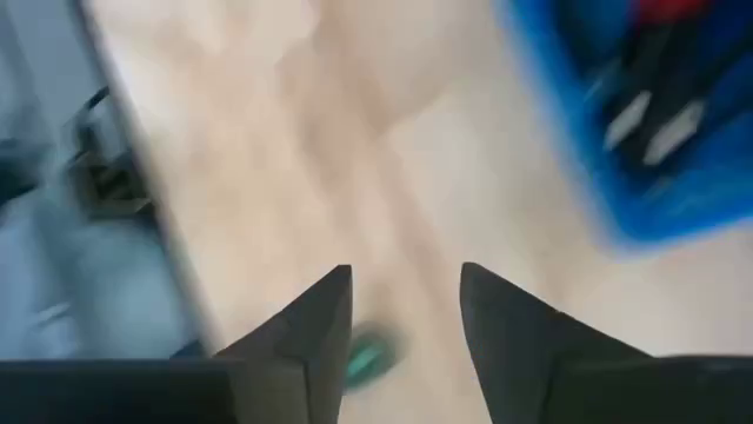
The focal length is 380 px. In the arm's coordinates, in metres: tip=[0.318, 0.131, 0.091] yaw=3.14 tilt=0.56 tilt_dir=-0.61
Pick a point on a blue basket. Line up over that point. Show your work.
Blue basket: pixel (701, 200)
Going straight down, the gripper lands at: (481, 241)
Error right in the picture ≈ 0.080 m
Error up in the picture ≈ 0.022 m
Picture right, in the arm's axes = (cos(yaw), sin(yaw)) = (cos(3.14), sin(3.14)) = (-1.000, 0.002)
Picture up, in the arm's axes = (-sin(yaw), cos(yaw)) = (-0.002, -1.000)
Move = error right · picture right + error up · picture up = 0.080 · (-1.000, 0.002) + 0.022 · (-0.002, -1.000) = (-0.080, -0.022) m
New position = tip + move = (0.318, 0.131) + (-0.080, -0.022) = (0.238, 0.109) m
Length of the move = √((-0.080)² + (-0.022)²) = 0.083 m
Lined up before the move (within 0.02 m)? 0.083 ≥ 0.02, so no
